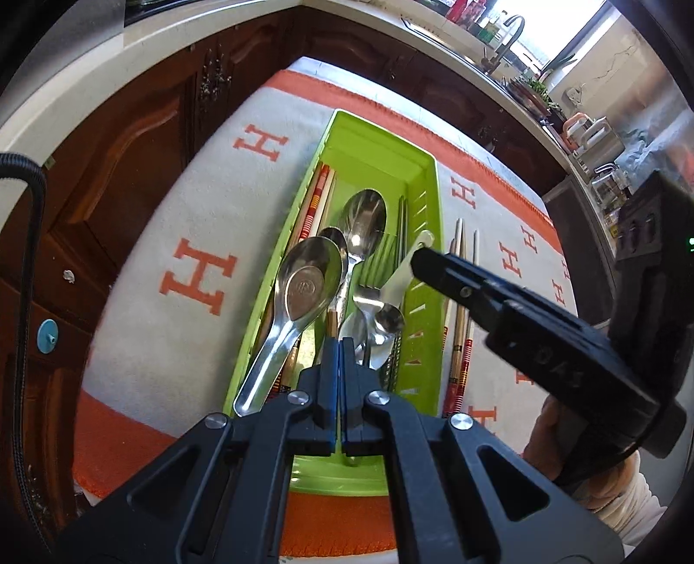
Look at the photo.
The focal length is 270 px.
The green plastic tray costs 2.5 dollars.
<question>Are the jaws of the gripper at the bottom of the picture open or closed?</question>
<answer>The gripper's jaws look closed, with the tips together.</answer>
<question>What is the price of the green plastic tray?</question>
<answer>2.5 dollars</answer>
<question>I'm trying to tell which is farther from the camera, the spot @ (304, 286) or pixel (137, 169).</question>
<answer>pixel (137, 169)</answer>
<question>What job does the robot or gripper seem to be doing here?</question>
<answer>Sorting cutlery and chopsticks</answer>
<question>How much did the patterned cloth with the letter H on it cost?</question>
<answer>I can't tell what the cloth cost from a photo.</answer>
